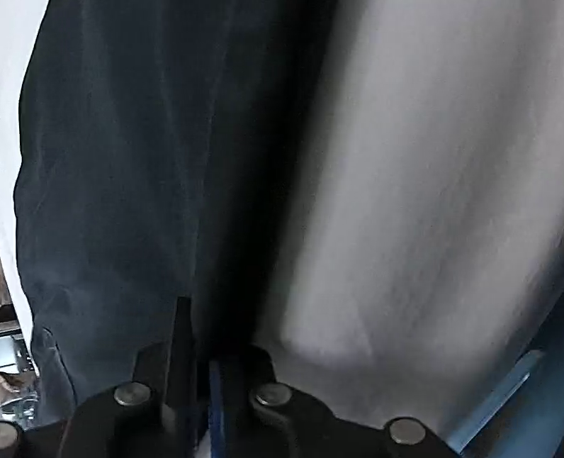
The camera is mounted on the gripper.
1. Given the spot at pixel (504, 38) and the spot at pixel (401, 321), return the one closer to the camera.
The spot at pixel (504, 38)
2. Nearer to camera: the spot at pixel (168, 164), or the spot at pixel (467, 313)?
The spot at pixel (467, 313)
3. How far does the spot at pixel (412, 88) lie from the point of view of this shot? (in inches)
3.3 inches
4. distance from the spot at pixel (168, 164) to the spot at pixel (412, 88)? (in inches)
3.5 inches
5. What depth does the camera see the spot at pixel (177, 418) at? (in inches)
3.2 inches
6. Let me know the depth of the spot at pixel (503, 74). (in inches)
2.7 inches
